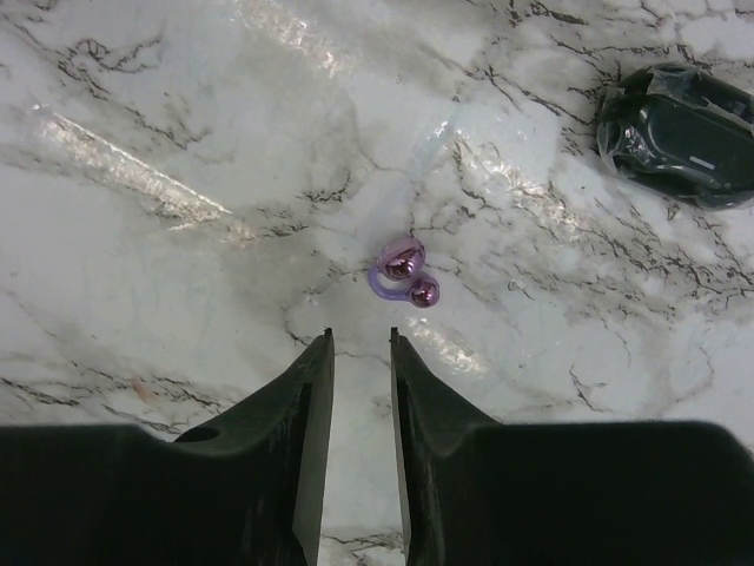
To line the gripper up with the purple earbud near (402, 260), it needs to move 1.5 centimetres right.
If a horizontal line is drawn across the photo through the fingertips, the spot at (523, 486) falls below it.
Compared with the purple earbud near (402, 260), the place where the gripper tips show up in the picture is lower.
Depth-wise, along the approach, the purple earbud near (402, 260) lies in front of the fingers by 3.9 centimetres.
